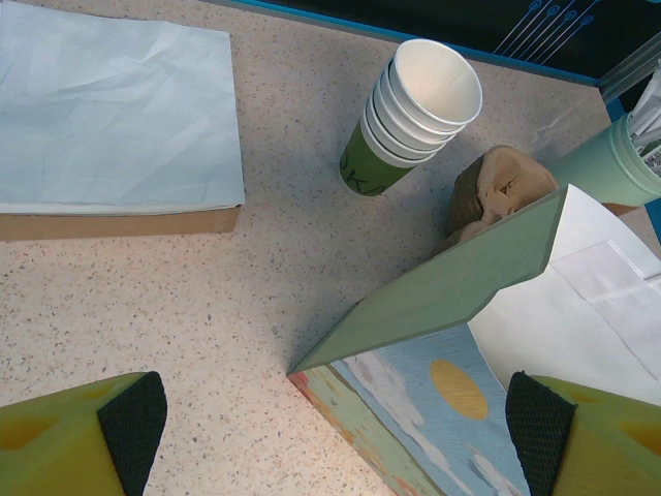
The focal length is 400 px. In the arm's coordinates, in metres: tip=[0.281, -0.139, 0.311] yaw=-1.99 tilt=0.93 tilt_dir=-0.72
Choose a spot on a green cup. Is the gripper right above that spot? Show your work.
Green cup: pixel (370, 169)
Going straight down, the gripper lands at: (213, 408)
Gap right in the picture: about 0.124 m
Gap up in the picture: about 0.231 m
Picture right, in the arm's axes = (cos(yaw), sin(yaw)) = (cos(-1.99), sin(-1.99)) = (-0.407, -0.913)
Picture up, in the arm's axes = (-sin(yaw), cos(yaw)) = (0.913, -0.407)
Move = gap right * picture right + gap up * picture up = 0.124 * (-0.407, -0.913) + 0.231 * (0.913, -0.407) = (0.160, -0.207) m
Target = tip + move = (0.281, -0.139) + (0.160, -0.207) = (0.441, -0.346) m
Distance to move = sqrt(0.160^2 + (-0.207)^2) = 0.262 m
Lined up (within 0.02 m)? 0.262 >= 0.02, so no
